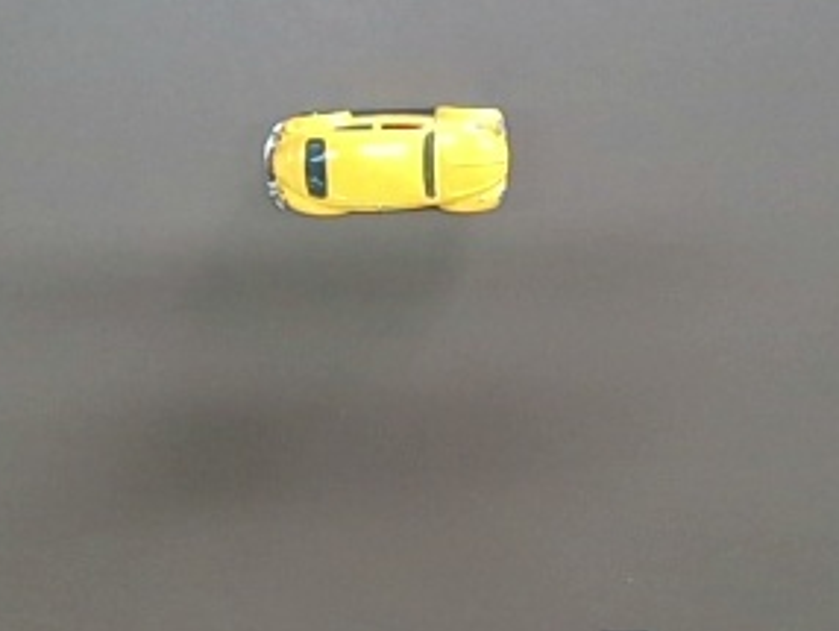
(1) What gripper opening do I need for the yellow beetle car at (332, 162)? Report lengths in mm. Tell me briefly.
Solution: The breadth of the yellow beetle car at (332, 162) is about 44 mm.
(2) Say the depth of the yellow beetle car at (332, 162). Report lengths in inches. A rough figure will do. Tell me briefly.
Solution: The depth of the yellow beetle car at (332, 162) is 19 in.
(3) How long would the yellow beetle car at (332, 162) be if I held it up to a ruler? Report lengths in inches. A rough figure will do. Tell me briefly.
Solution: The overall length of the yellow beetle car at (332, 162) works out to 4 in.
